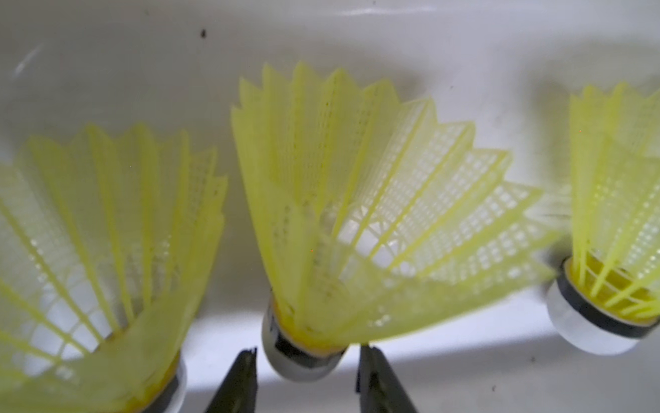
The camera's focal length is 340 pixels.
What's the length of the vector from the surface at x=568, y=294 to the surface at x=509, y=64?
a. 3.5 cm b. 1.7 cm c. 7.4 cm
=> c
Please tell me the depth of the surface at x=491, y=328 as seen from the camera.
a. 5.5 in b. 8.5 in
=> a
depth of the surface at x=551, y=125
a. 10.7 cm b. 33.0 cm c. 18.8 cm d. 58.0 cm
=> a
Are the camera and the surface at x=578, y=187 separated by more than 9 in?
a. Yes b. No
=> b
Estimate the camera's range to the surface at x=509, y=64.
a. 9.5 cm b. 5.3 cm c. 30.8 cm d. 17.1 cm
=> a
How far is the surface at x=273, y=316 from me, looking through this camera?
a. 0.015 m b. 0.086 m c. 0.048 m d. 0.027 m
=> b
